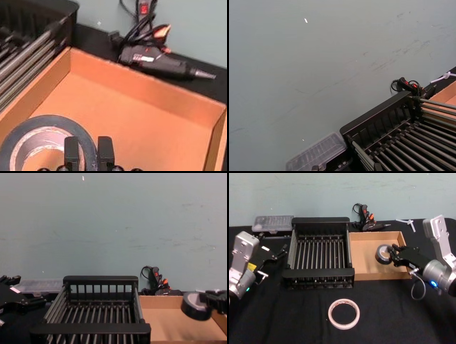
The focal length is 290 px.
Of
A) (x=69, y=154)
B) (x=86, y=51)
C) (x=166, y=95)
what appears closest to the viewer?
(x=69, y=154)

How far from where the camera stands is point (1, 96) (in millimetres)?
294

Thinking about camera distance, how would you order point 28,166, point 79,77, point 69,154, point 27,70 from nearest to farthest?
point 69,154, point 28,166, point 27,70, point 79,77

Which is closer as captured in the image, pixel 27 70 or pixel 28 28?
pixel 27 70

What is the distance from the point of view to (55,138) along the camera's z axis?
190 mm

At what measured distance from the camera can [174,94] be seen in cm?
35.0

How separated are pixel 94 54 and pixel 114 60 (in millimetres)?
33

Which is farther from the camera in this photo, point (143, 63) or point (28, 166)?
point (143, 63)

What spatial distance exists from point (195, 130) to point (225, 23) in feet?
0.489

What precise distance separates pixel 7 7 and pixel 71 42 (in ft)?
0.352

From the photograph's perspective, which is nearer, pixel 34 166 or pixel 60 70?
pixel 34 166

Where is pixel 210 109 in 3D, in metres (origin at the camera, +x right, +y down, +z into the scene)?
(0.106, 0.025, 0.340)

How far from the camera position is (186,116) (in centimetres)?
36.0

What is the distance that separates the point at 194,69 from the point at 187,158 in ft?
0.419

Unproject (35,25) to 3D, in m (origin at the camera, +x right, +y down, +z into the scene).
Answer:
(-0.107, -0.083, 0.388)

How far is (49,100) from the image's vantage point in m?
0.359

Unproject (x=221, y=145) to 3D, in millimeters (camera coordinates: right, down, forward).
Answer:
(99, 54, 292)

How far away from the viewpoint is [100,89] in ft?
1.262

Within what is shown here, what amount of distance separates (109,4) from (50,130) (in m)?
0.302

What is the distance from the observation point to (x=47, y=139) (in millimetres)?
189

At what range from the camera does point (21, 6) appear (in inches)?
14.82

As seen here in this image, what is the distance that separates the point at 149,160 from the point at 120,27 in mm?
226

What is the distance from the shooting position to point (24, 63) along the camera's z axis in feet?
1.025
